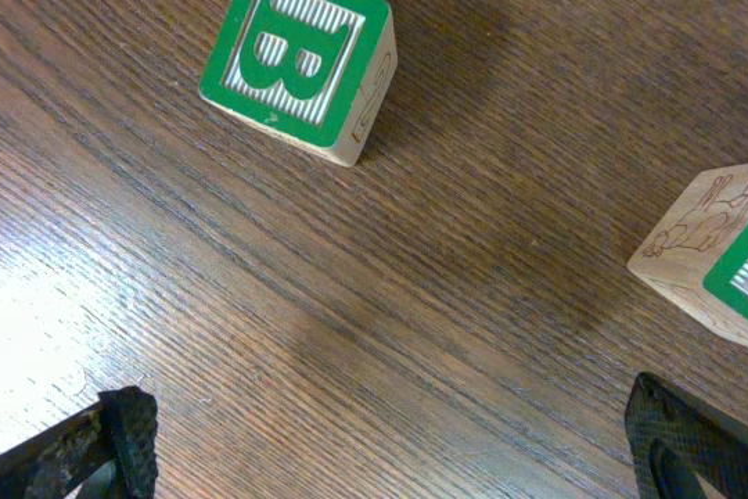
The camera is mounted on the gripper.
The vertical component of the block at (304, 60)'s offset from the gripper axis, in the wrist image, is 7 centimetres up.
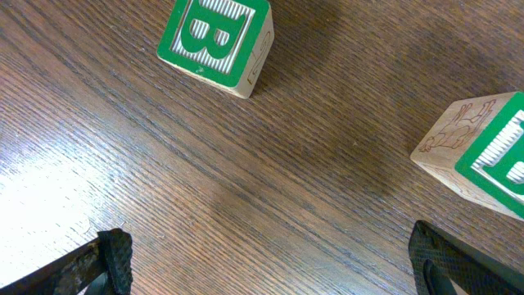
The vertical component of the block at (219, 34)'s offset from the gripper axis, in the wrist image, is 7 centimetres up.
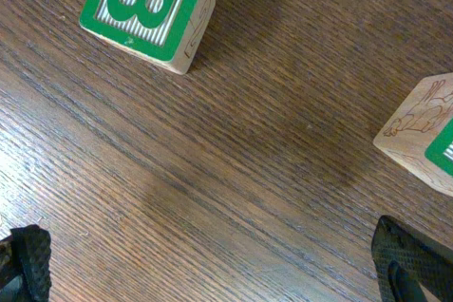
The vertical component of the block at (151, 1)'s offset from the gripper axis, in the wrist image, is 7 centimetres up.
